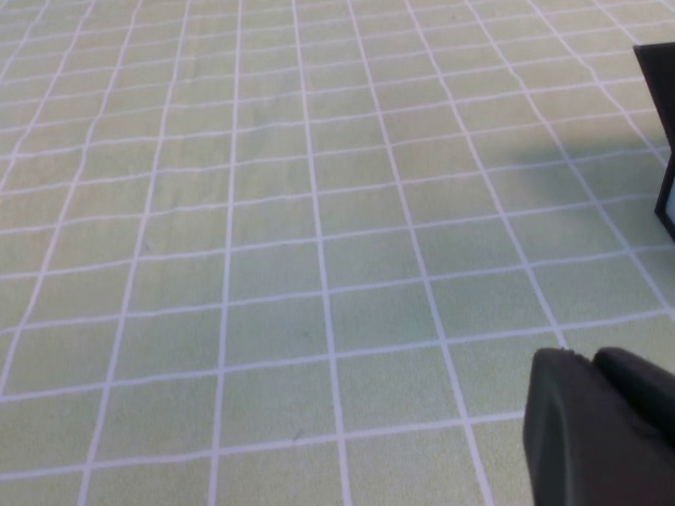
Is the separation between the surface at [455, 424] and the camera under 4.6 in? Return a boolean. false
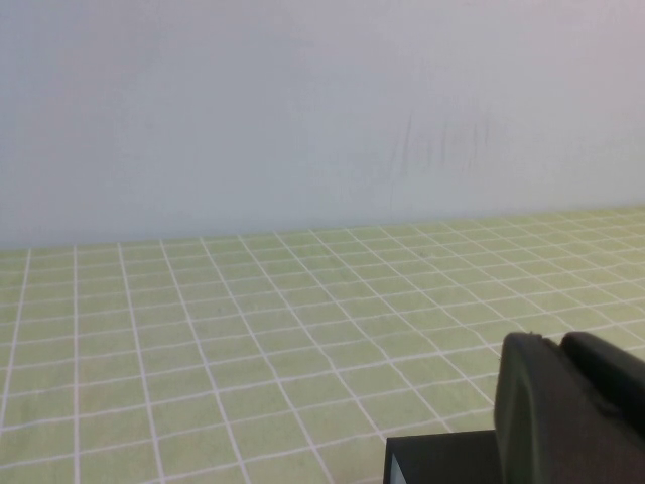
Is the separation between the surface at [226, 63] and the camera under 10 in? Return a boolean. false
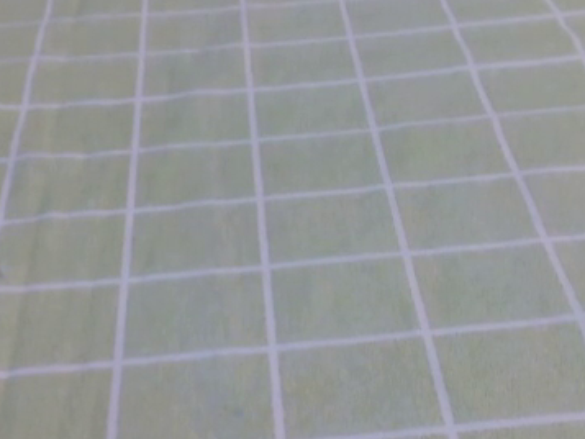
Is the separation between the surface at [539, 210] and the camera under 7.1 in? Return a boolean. false
